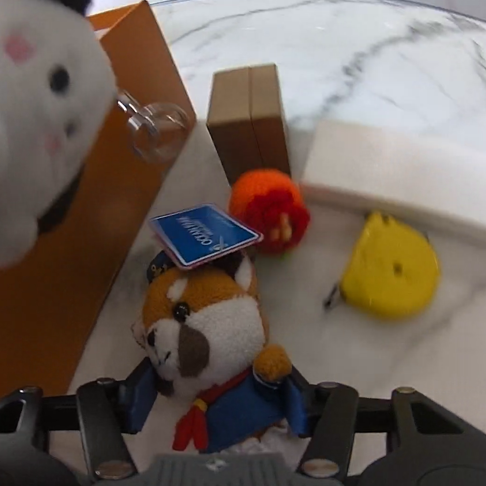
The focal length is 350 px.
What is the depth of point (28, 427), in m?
0.067
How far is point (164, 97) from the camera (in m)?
0.229
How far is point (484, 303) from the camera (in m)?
0.159
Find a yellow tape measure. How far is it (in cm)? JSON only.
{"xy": [390, 271], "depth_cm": 16.3}
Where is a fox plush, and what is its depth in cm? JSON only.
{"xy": [205, 329], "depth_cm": 11.6}
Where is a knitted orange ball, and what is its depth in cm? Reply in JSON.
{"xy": [268, 207], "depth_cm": 17.7}
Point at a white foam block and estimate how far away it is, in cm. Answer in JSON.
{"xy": [421, 188], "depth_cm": 16.7}
